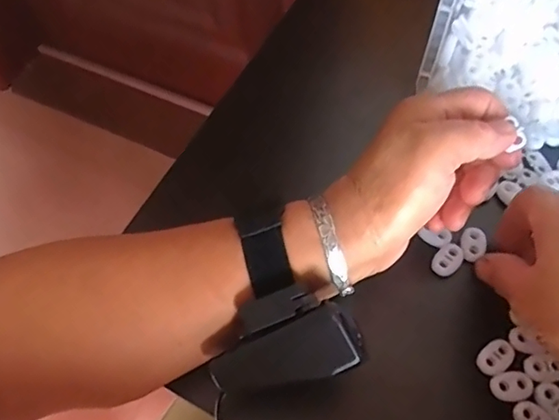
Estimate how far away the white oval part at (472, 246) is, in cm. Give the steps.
Endpoints: (472, 227), (472, 262)
Actual size ≈ 2.2 cm
Size in pixels = 262 - 227 = 35 px
Focal length ≈ 520 px
Distance = focal length * actual size / size in pixels = 520 * 2.2 / 35 = 32.7 cm
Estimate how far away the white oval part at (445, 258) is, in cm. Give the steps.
Endpoints: (460, 247), (434, 273)
Actual size ≈ 2.2 cm
Size in pixels = sqrt((460 - 434)^2 + (273 - 247)^2) = 37 px
Distance = focal length * actual size / size in pixels = 520 * 2.2 / 37 = 30.9 cm
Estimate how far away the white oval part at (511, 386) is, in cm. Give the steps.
Endpoints: (489, 385), (533, 385)
Actual size ≈ 2.4 cm
Size in pixels = 533 - 489 = 44 px
Distance = focal length * actual size / size in pixels = 520 * 2.4 / 44 = 28.4 cm
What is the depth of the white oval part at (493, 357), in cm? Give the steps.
Endpoints: (481, 371), (510, 344)
Actual size ≈ 2.2 cm
Size in pixels = sqrt((510 - 481)^2 + (371 - 344)^2) = 40 px
Distance = focal length * actual size / size in pixels = 520 * 2.2 / 40 = 28.6 cm
